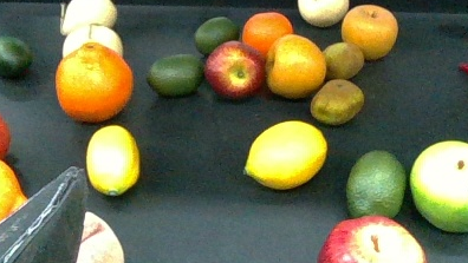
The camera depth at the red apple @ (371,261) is 352 millimeters.
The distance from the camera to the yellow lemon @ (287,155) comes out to 499 millimeters.
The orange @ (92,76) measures 98 millimeters across.
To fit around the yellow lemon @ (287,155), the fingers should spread 74 millimeters.
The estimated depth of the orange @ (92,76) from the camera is 582 millimeters.
